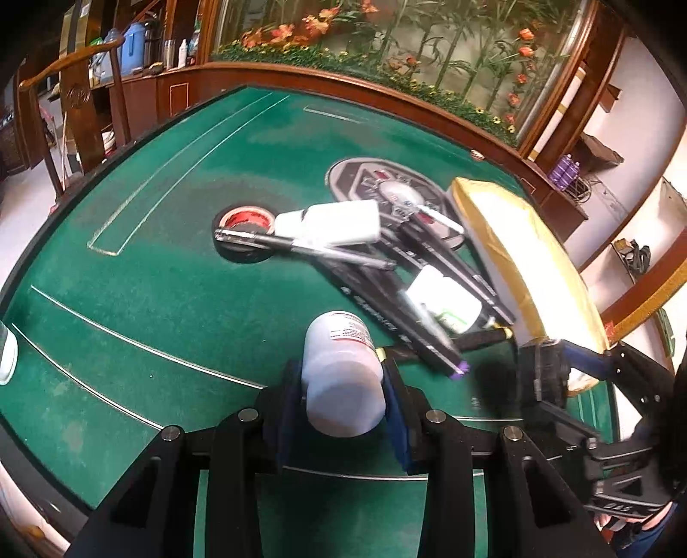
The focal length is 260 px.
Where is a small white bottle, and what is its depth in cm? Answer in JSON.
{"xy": [341, 373], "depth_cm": 9.6}
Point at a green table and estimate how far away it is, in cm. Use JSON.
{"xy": [141, 310], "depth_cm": 15.3}
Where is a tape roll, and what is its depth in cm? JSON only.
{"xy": [244, 222], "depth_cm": 22.1}
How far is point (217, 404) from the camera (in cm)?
13.7
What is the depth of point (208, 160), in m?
0.269
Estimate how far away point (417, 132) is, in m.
0.532
